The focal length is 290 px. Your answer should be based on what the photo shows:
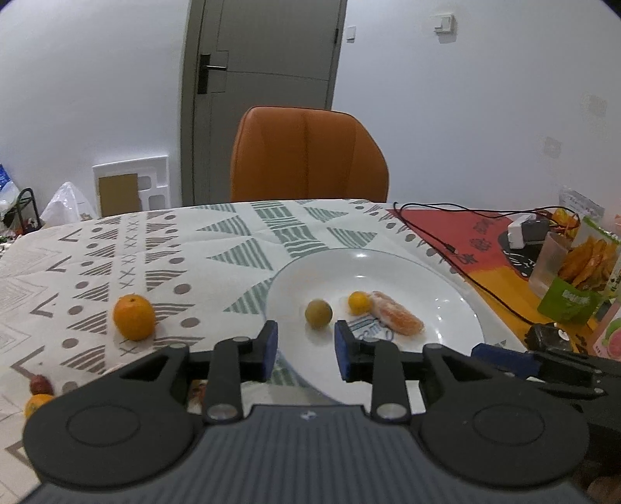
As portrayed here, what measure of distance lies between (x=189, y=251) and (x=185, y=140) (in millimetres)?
1353

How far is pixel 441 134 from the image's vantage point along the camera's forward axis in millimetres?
928

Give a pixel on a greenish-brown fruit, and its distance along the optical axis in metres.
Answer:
(318, 314), 0.253 metres

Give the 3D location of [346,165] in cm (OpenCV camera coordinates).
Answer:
(11.3, -27.4, 81.2)

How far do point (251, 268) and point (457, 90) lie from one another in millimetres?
981

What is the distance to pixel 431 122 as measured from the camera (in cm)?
96.1

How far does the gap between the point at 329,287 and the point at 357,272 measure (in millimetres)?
40

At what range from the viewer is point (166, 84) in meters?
1.188

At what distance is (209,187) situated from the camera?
1.602 m

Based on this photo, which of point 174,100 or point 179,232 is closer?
point 179,232

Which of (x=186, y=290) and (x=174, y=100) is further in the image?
(x=174, y=100)

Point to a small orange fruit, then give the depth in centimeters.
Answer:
(359, 302), 28.1 centimeters

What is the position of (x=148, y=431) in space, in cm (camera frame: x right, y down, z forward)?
(-3.4, 3.7, 4.7)

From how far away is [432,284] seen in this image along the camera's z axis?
0.301 m

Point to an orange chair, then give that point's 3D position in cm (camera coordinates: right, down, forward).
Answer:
(309, 155), at (0.4, -29.1, 78.0)

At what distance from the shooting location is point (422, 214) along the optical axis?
1.908ft

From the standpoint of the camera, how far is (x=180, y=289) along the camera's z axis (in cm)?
28.1

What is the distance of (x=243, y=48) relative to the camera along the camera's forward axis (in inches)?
48.54

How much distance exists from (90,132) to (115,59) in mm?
420

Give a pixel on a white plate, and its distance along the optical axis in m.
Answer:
[388, 268], 0.322 m

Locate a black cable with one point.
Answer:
(446, 244)

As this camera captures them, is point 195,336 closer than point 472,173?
Yes
